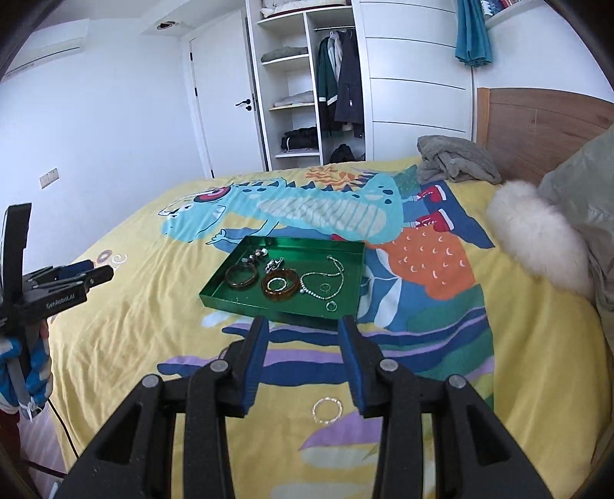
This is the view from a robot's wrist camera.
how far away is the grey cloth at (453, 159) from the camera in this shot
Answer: 59.8 centimetres
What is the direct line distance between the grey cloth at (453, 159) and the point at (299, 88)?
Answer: 169.1 centimetres
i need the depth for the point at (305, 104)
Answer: 140.6 centimetres
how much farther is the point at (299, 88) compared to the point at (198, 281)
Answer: 117.7 centimetres
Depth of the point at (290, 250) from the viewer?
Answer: 56.7 centimetres
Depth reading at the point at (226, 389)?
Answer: 6.9 centimetres
